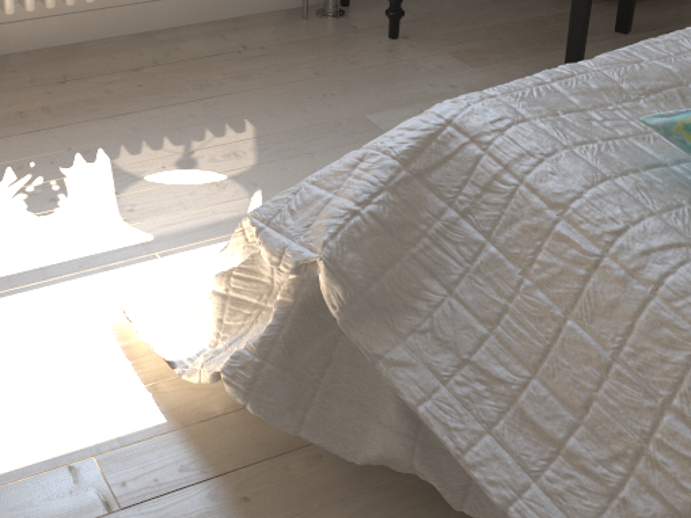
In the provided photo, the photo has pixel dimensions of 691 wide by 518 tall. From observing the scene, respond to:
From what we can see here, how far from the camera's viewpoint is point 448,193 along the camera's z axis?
153 centimetres

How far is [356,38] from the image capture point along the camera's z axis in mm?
3032

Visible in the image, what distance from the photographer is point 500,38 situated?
10.1 feet

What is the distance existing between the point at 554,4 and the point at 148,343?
190 cm

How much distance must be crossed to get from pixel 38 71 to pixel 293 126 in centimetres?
66

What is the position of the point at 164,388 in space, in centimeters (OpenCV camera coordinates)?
(-27, 19, 183)

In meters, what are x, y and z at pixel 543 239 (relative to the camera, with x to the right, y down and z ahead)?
(0.23, -0.02, 1.39)

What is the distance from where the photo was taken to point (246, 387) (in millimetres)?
1585

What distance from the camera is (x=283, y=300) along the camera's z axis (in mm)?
1614

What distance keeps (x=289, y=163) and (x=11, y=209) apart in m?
0.56

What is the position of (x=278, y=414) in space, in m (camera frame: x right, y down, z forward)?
(-0.09, 0.20, 1.58)

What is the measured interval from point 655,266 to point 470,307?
0.26 metres

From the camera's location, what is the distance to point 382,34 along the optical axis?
306 cm

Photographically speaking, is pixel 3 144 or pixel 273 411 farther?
pixel 3 144

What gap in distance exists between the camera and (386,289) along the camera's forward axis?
1.50 metres

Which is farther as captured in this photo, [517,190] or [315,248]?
[315,248]

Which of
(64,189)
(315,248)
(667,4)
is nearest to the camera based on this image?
(315,248)

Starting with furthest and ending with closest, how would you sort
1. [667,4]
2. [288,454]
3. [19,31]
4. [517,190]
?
[667,4] → [19,31] → [288,454] → [517,190]

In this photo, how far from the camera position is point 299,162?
8.05 ft

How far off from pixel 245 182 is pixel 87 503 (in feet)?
2.92

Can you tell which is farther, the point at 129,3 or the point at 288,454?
the point at 129,3

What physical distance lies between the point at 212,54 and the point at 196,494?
59.0 inches

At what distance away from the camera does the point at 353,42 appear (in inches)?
118
